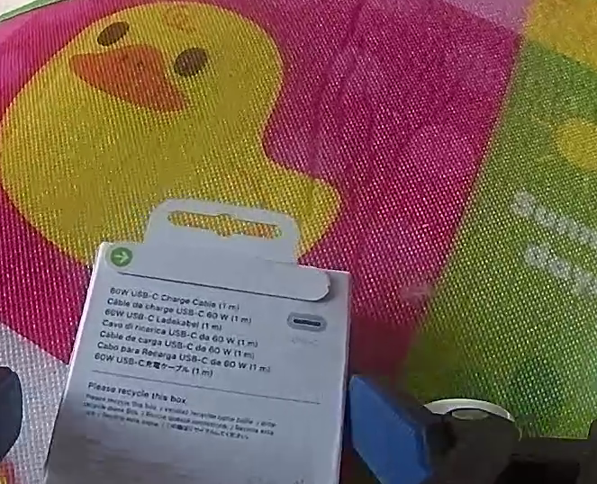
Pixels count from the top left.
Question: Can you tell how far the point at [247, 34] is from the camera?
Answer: 25.1 cm.

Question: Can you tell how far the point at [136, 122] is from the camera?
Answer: 22.5 cm.

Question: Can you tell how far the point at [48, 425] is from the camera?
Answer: 17.0 cm.

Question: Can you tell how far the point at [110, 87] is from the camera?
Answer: 23.1 cm.

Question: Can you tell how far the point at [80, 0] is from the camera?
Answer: 26.4 cm.

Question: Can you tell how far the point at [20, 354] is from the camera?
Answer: 17.8 cm.

